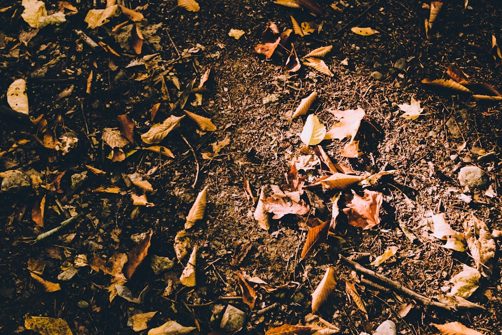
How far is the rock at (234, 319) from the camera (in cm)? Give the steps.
Endpoints: (236, 307), (228, 330)
Actual size ≈ 4.0 cm
Apparent size = √((236 - 228)² + (330 - 307)²) = 24 px
Focal length ≈ 470 px
Depth = focal length · actual size / apparent size = 470 · 4.0 / 24 = 78.3 cm
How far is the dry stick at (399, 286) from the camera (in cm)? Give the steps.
Endpoints: (340, 259), (449, 310)
Actual size ≈ 20.8 cm
Apparent size = √((449 - 340)² + (310 - 259)²) = 120 px
Depth = focal length · actual size / apparent size = 470 · 20.8 / 120 = 81.5 cm
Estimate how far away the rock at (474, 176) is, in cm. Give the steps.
Endpoints: (457, 176), (488, 177)
Actual size ≈ 5.5 cm
Apparent size = √((488 - 457)² + (177 - 176)²) = 31 px
Depth = focal length · actual size / apparent size = 470 · 5.5 / 31 = 83.4 cm
